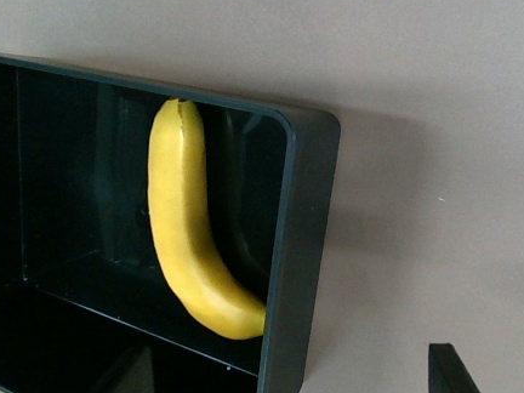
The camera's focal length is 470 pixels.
If this photo were mirrored horizontally, on which side of the banana would the gripper appear, left or right? Answer: left
Were the banana moved across to the gripper's other side, would it appear right of the gripper in the image? Answer: yes
